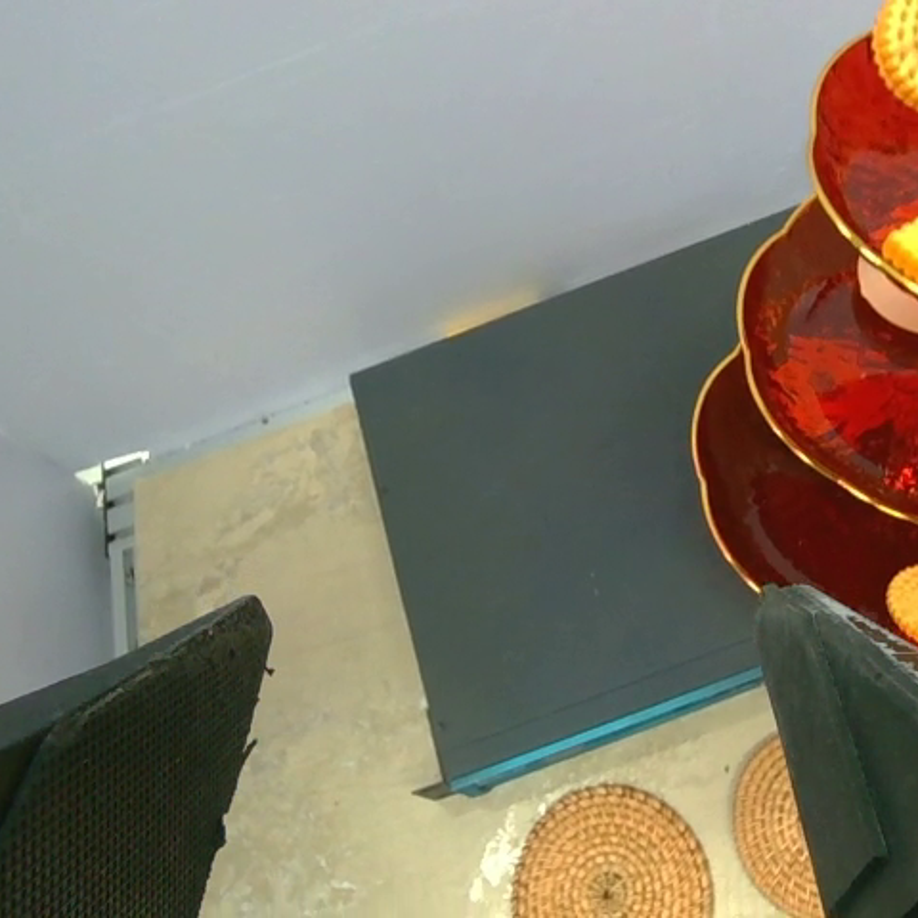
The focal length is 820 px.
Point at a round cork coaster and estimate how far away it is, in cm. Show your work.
Location: (614, 861)
Edges: (523, 851), (702, 851)
Apparent size = 702 − 523 = 179 px
Actual size ≈ 9.8 cm
Depth = focal length × actual size ÷ apparent size = 820 × 9.8 ÷ 179 = 44.9 cm
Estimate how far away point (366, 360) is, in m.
0.641
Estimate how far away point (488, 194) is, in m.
0.546
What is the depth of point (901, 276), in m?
0.242
